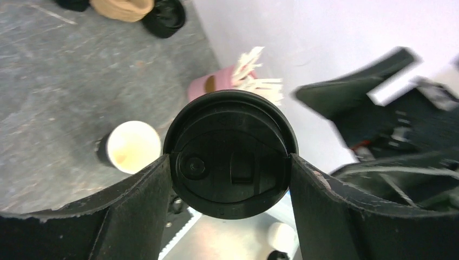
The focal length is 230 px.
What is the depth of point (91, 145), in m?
0.436
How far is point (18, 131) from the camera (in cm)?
36.2
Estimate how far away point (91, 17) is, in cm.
46.2
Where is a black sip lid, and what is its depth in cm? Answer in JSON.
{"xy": [230, 143], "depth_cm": 14.2}
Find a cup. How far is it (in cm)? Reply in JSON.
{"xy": [128, 148], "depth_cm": 38.0}
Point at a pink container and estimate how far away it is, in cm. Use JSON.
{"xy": [215, 81], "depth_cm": 56.1}
